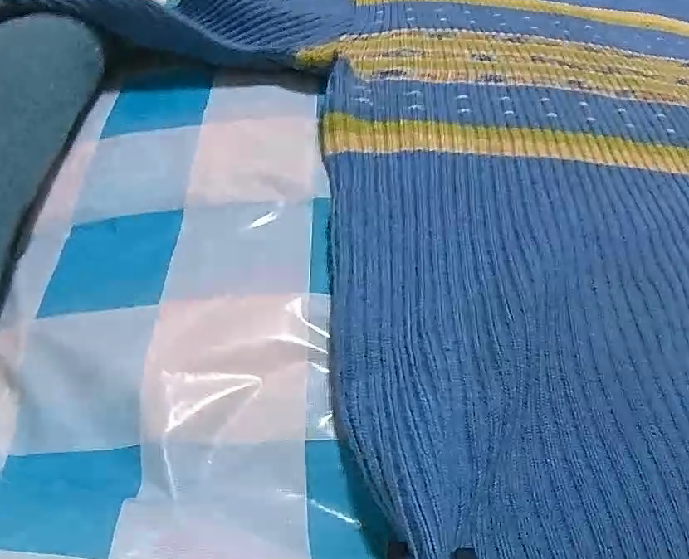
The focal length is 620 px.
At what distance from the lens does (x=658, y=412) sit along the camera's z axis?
0.579 feet

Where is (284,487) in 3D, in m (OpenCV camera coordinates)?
(-0.019, 0.060, 0.175)

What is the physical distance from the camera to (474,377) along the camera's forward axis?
0.618 feet

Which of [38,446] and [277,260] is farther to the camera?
[277,260]

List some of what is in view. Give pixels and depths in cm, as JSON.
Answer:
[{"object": "small blue ribbed sweater", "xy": [592, 272], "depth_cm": 22.2}, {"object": "blue-and-white checked plastic sheet", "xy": [159, 306], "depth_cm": 22.3}]

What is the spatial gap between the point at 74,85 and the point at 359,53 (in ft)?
0.49

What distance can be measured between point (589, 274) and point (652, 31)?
0.27m

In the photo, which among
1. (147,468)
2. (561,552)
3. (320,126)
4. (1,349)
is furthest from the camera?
(320,126)

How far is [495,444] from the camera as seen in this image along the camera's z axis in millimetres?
172

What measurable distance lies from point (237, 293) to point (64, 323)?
70mm

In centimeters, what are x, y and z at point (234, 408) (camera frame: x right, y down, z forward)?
(-3.6, 4.0, 19.3)

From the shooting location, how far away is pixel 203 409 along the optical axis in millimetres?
192

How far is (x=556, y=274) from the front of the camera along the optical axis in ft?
0.72

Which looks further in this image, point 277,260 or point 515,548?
point 277,260

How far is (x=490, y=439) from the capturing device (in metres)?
0.17

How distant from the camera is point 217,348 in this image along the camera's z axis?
0.21 metres

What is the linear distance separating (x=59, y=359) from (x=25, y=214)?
0.10 meters

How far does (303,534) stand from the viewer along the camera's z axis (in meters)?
0.16
